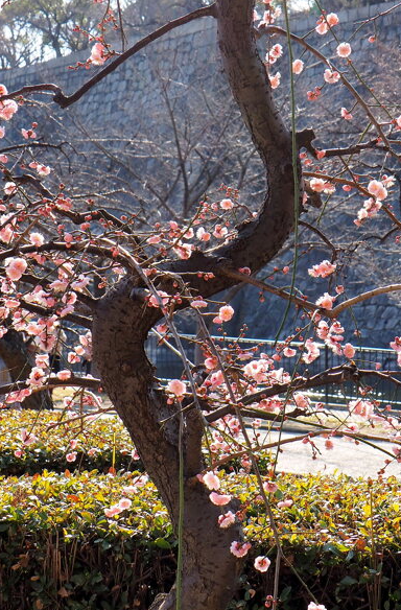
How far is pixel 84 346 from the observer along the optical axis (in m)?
3.31

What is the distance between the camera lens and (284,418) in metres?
2.06

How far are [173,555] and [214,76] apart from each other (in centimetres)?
1337

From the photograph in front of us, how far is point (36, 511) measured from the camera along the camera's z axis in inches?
124

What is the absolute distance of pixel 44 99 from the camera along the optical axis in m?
21.2

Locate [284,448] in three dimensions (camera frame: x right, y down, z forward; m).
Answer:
(0.87, 1.48, 10.00)

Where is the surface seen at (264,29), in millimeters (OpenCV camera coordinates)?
(179, -769, 2609)

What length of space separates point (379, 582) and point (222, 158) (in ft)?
35.0

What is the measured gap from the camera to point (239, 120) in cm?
1285

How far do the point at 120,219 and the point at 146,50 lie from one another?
548 inches

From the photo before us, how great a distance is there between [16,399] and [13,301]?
14.2 inches

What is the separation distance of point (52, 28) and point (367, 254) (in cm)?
2024

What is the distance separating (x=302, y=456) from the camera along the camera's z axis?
9.16m

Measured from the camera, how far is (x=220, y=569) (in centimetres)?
237

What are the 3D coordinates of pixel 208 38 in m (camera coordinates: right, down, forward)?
(0.15, -5.40, 18.95)

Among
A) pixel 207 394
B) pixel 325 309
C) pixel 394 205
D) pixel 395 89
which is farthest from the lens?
pixel 394 205

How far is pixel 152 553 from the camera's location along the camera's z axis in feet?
9.64

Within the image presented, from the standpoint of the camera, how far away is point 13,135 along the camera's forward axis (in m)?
23.0

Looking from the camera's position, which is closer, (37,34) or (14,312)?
(14,312)

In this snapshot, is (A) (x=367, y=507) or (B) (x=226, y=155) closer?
(A) (x=367, y=507)

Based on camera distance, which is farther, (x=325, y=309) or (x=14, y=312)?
(x=14, y=312)

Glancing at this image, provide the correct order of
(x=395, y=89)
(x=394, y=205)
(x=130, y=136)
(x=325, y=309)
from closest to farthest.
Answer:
1. (x=325, y=309)
2. (x=395, y=89)
3. (x=394, y=205)
4. (x=130, y=136)

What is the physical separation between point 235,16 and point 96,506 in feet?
5.56
